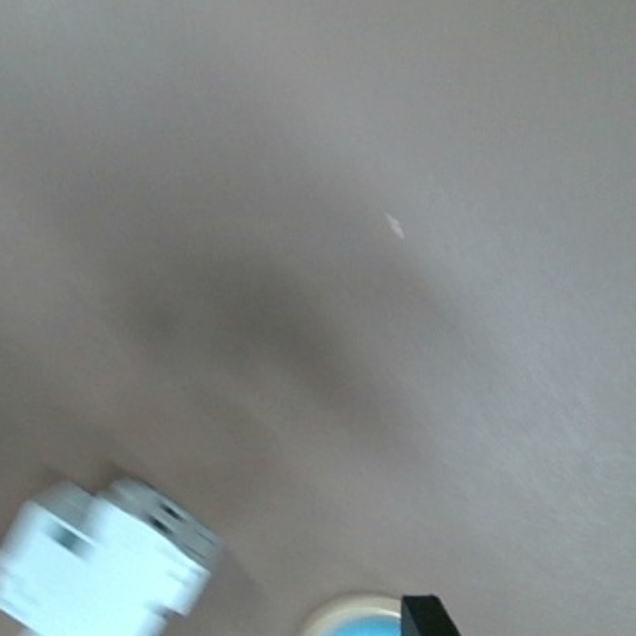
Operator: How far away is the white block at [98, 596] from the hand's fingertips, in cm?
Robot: 12.4
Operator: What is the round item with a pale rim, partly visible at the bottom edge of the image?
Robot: It appears to be a round container or lid with a cream-coloured rim and a light blue interior.
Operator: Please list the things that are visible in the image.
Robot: A white blocky device, a round rimmed object, a black piece, a small pale fleck and a greyish-brown surface.
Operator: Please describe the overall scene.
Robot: The image shows a mostly bare, greyish-brown surface with soft shadows and a small pale fleck. A white, blocky object with grey parts lies at the lower left, while a round object with a light blue centre and a black piece are cut off by the bottom edge. The picture is somewhat blurred.
